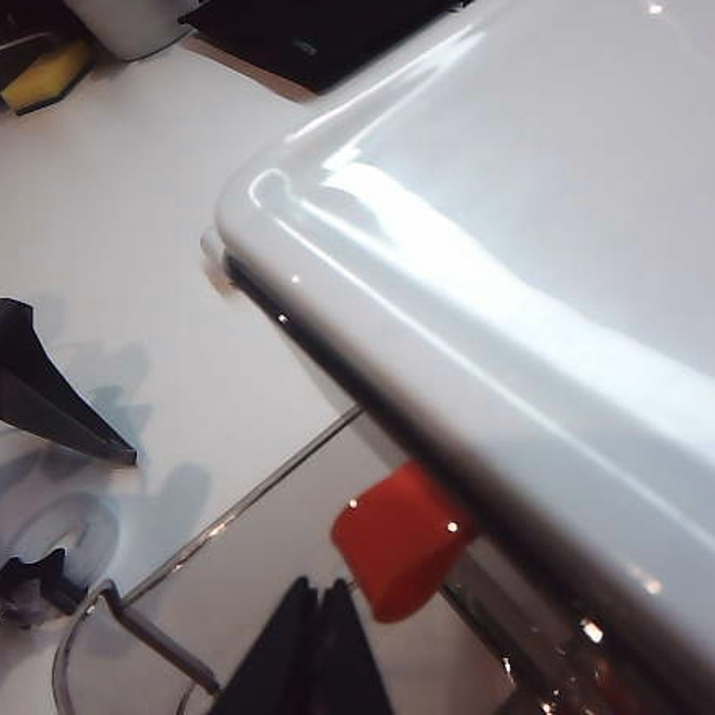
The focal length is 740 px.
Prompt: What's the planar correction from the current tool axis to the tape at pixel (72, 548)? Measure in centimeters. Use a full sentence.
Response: To line the gripper up with the tape at pixel (72, 548) in its own frame, it should move 12.5 cm to the left and 15.6 cm down.

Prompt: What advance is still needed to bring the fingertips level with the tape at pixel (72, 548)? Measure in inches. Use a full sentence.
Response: The forward offset of the tape at pixel (72, 548) from the gripper's fingertips along the approach axis is 5.8 in.

